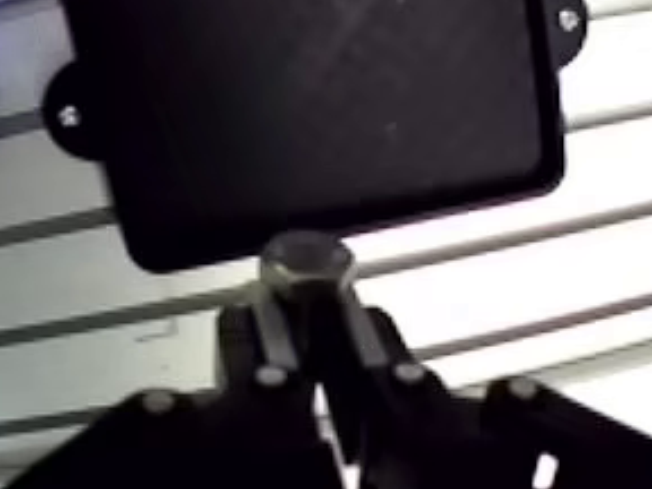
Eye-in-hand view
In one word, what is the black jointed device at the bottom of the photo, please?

Gripper

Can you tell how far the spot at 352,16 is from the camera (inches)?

about 14.1 inches

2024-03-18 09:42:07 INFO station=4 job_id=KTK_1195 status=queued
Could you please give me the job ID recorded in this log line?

The job ID is KTK_1195.

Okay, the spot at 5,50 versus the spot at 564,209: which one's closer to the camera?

the spot at 5,50

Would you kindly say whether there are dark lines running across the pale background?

Yes, several dark lines run across the pale background.

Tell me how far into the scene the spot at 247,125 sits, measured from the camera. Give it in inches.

about 14.4 inches

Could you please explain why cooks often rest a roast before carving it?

Resting helps the meat hold on to more of its juices when it is carved.

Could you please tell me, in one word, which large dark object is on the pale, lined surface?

Tray

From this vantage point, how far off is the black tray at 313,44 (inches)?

about 14.2 inches

